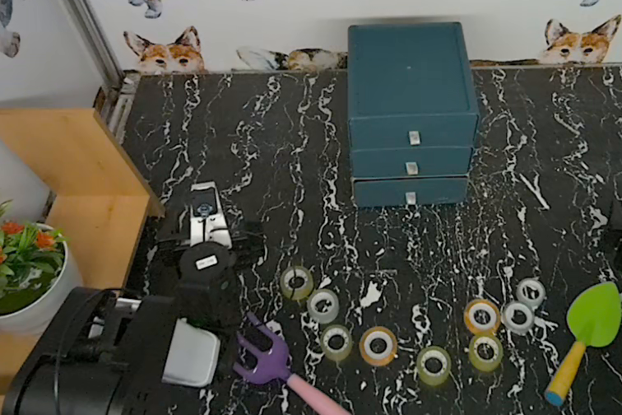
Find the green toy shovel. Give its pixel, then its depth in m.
(595, 316), 0.916 m
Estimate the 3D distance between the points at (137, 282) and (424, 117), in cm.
51.0
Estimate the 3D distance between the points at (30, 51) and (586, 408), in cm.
96.3
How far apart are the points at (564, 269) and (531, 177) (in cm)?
17.8
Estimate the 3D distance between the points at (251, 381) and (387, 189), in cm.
35.1
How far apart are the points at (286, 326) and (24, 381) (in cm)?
47.0
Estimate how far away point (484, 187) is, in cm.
106.3
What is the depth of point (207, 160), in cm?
110.6
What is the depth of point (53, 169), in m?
0.90
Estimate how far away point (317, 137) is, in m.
1.14
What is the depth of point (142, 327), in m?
0.50
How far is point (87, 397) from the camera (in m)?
0.45
